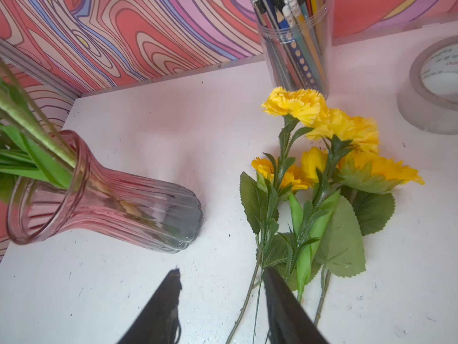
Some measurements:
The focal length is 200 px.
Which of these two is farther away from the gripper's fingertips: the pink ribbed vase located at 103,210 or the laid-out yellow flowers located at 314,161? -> the laid-out yellow flowers
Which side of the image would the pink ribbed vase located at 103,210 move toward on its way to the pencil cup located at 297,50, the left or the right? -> right
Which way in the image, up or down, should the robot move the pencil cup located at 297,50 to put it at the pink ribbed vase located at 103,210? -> down
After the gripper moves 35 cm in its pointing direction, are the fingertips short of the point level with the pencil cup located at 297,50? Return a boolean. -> false
